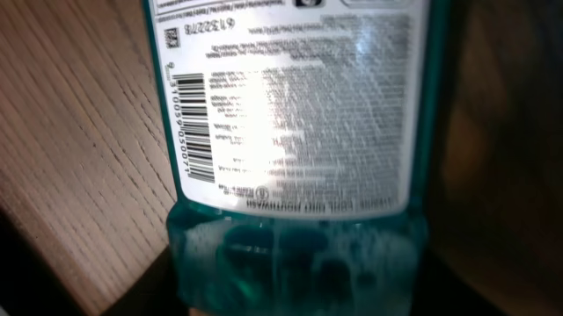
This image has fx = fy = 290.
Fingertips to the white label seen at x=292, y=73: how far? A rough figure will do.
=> Looks like 7 cm.
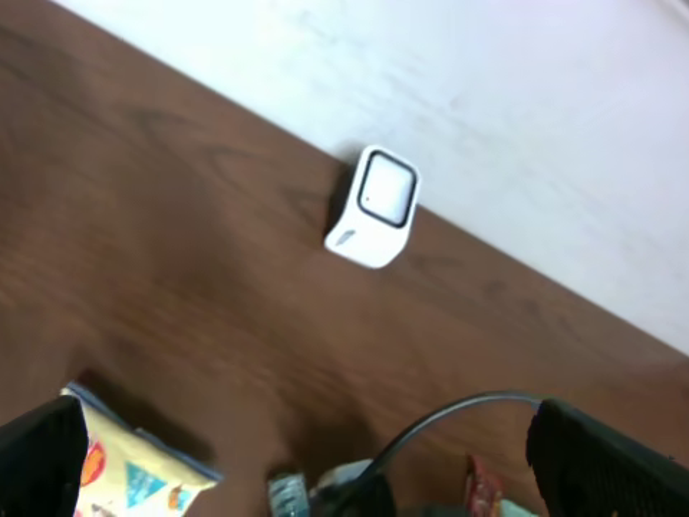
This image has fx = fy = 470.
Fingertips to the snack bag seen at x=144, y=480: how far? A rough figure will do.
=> Looks like 28 cm.
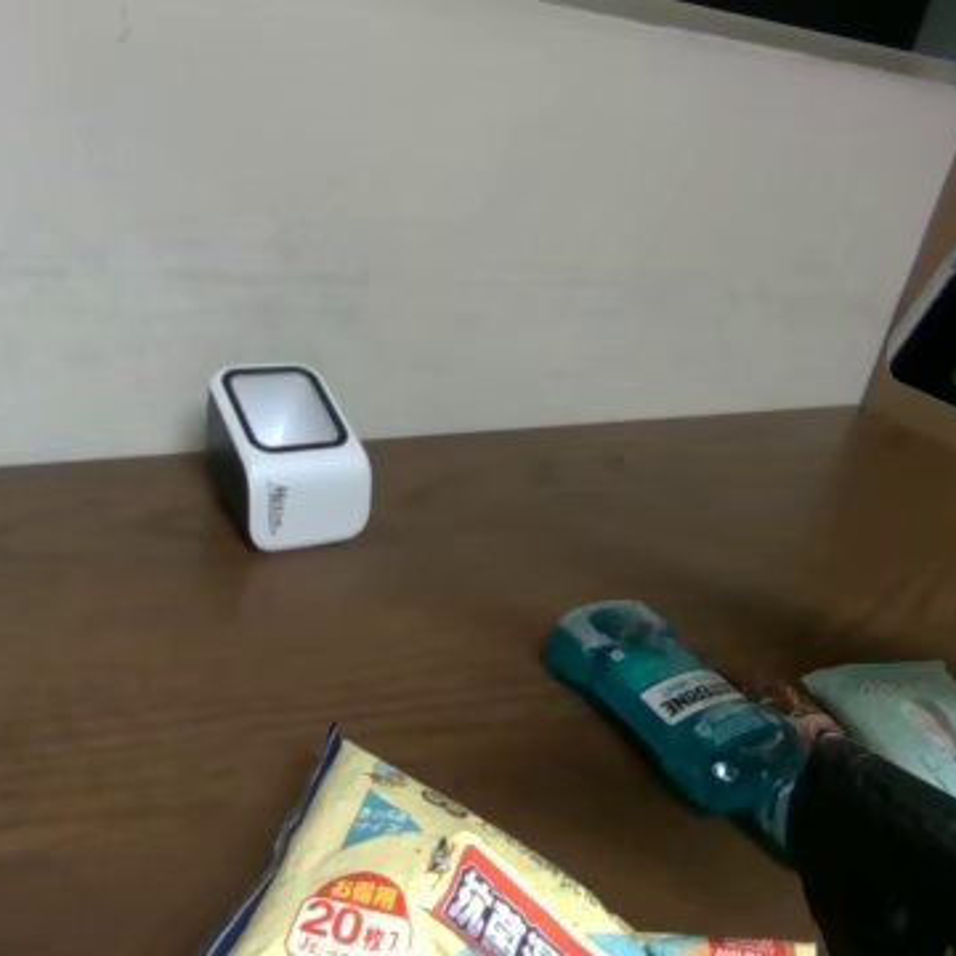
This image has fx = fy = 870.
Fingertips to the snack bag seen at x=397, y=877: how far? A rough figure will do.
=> Looks like 22 cm.
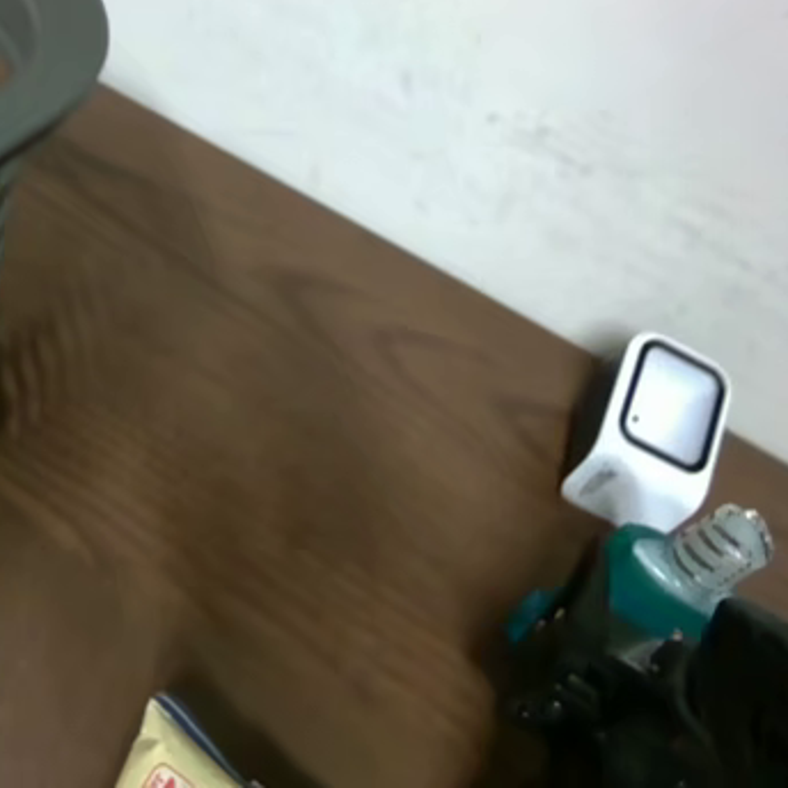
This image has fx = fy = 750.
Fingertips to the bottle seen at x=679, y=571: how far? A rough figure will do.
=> Looks like 33 cm.
